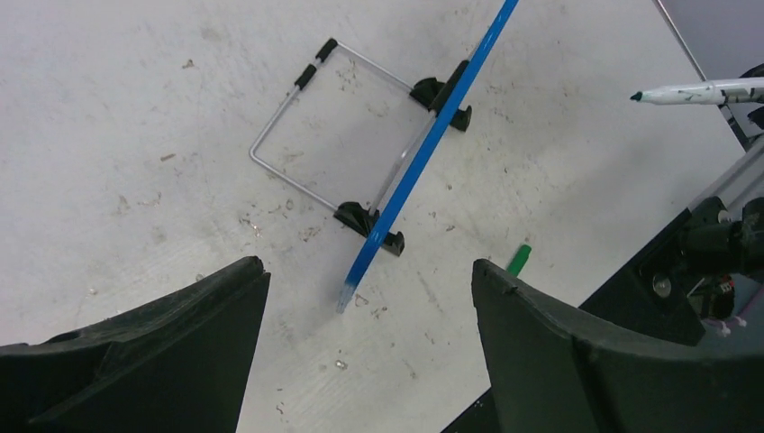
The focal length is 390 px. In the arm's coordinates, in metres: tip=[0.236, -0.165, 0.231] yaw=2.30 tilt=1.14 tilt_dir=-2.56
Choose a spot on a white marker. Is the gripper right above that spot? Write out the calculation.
White marker: pixel (717, 92)
Spot straight below the gripper: (299, 292)
Offset right in the image ≈ 0.135 m
Offset up in the image ≈ 0.073 m
Image right, in the arm's axes = (cos(yaw), sin(yaw)) = (cos(2.30), sin(2.30)) = (-0.666, 0.746)
Image up, in the arm's axes = (-sin(yaw), cos(yaw)) = (-0.746, -0.666)
Move = offset right * image right + offset up * image up = 0.135 * (-0.666, 0.746) + 0.073 * (-0.746, -0.666) = (-0.144, 0.052) m
Target = tip + move = (0.236, -0.165) + (-0.144, 0.052) = (0.092, -0.113) m
Distance to move = sqrt((-0.144)^2 + 0.052^2) = 0.153 m
Lined up (within 0.02 m)? 0.153 >= 0.02, so no
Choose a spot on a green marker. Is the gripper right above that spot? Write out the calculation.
Green marker: pixel (518, 259)
Spot straight below the gripper: (299, 292)
Offset right in the image ≈ 0.232 m
Offset up in the image ≈ 0.042 m
Image right, in the arm's axes = (cos(yaw), sin(yaw)) = (cos(2.30), sin(2.30)) = (-0.666, 0.746)
Image up, in the arm's axes = (-sin(yaw), cos(yaw)) = (-0.746, -0.666)
Move = offset right * image right + offset up * image up = 0.232 * (-0.666, 0.746) + 0.042 * (-0.746, -0.666) = (-0.186, 0.145) m
Target = tip + move = (0.236, -0.165) + (-0.186, 0.145) = (0.050, -0.020) m
Distance to move = sqrt((-0.186)^2 + 0.145^2) = 0.236 m
Lined up (within 0.02 m)? 0.236 >= 0.02, so no
